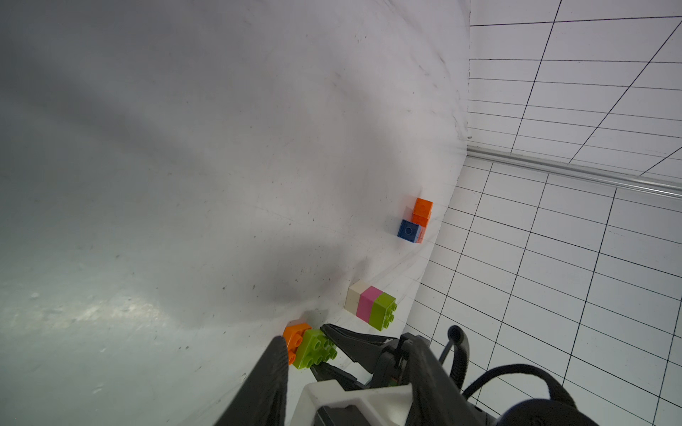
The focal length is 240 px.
(1) From the camera, how far is pixel <169, 377>? (in centimeters)
Solution: Pixel <169, 377> sits 14.3 centimeters from the camera.
(2) From the camera, how far is pixel <195, 201>? (in centimeters)
Solution: Pixel <195, 201> sits 12.6 centimeters from the camera.
(3) From the camera, how far is pixel <377, 127>? (in centimeters)
Solution: Pixel <377, 127> sits 27.1 centimeters from the camera.
(4) From the camera, how far is pixel <264, 242>? (in centimeters)
Solution: Pixel <264, 242> sits 17.7 centimeters from the camera.
(5) From the camera, how far is pixel <550, 228>? (in centimeters)
Solution: Pixel <550, 228> sits 73.9 centimeters from the camera.
(6) From the camera, how far is pixel <409, 55>? (in centimeters)
Solution: Pixel <409, 55> sits 28.6 centimeters from the camera.
(7) Could you estimate how far pixel <471, 131> is from the camera? (in centimeters)
Solution: Pixel <471, 131> is at a depth of 76.5 centimeters.
(8) Could you tell me how far apart pixel <169, 377> and pixel <471, 131> really are? (in centimeters)
Solution: The vector from pixel <169, 377> to pixel <471, 131> has a length of 85.9 centimeters.
